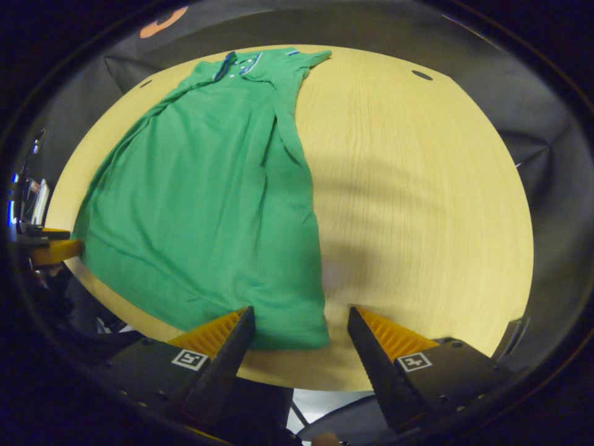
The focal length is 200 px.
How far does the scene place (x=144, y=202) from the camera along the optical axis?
163 millimetres

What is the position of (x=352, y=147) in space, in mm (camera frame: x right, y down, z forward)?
(56, -87, 181)

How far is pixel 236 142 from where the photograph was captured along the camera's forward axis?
18.1 cm

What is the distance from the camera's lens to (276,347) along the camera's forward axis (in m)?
0.127

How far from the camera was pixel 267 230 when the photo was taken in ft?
0.501

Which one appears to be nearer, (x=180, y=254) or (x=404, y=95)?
(x=180, y=254)

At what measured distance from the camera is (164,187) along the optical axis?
0.553ft

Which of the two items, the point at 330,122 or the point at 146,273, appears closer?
the point at 146,273

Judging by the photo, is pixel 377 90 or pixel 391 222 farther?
pixel 377 90

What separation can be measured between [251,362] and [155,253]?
140 millimetres

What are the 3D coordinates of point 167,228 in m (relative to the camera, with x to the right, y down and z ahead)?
(-0.120, 0.005, 0.156)

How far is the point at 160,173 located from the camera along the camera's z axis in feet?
0.572

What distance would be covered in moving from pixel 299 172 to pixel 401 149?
0.117m

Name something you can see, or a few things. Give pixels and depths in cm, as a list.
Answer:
- round table [419,204]: 15.7 cm

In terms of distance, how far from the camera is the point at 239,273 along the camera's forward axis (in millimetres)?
143

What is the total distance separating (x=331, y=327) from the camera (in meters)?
0.132

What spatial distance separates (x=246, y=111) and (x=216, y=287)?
0.218 meters

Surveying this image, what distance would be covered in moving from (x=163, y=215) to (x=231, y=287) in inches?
4.06
